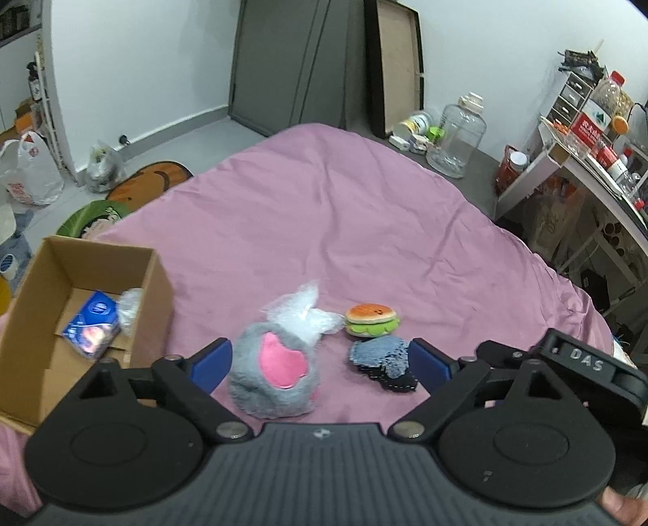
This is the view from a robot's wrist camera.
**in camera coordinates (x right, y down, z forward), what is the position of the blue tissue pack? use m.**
(-0.231, 0.060, 0.239)

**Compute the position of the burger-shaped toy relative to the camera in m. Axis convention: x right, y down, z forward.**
(0.048, 0.051, 0.304)

